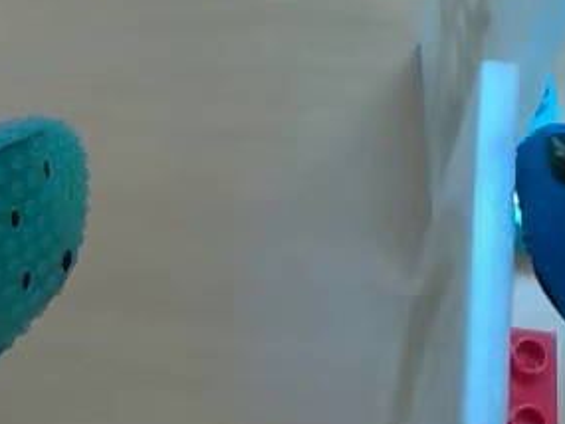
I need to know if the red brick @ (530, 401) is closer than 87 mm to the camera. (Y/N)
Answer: N
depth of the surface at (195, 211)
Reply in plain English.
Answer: Around 245 mm.
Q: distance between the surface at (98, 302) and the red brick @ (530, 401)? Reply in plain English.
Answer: Straight line: 124 mm.
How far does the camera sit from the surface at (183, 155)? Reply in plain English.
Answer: About 254 mm from the camera.
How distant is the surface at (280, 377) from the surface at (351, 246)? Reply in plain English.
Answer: roughly 43 mm
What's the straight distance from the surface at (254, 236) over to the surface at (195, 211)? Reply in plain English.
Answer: They're about 21 mm apart.
